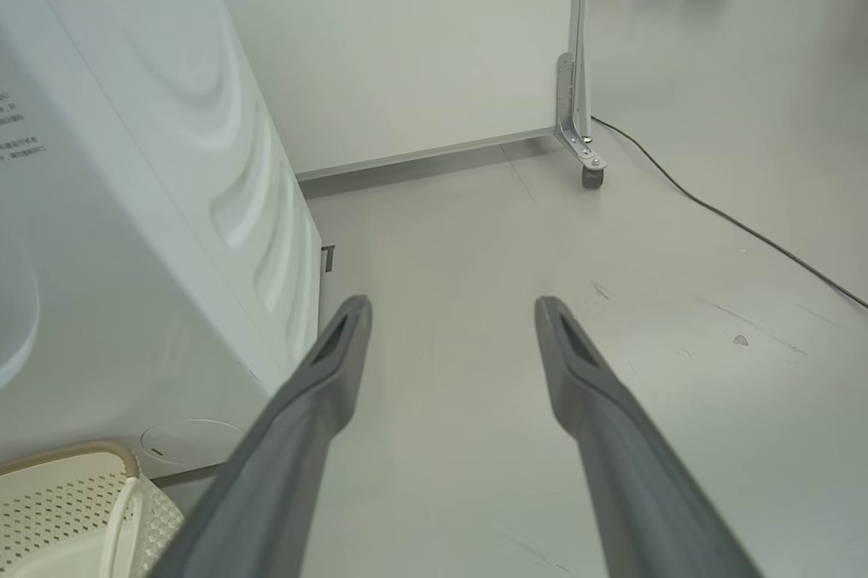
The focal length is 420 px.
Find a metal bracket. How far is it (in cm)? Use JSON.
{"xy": [567, 135], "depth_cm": 85.7}
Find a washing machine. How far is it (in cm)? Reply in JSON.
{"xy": [105, 238], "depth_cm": 25.8}
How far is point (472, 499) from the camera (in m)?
0.435
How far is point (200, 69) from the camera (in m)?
0.401
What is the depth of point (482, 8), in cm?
69.9
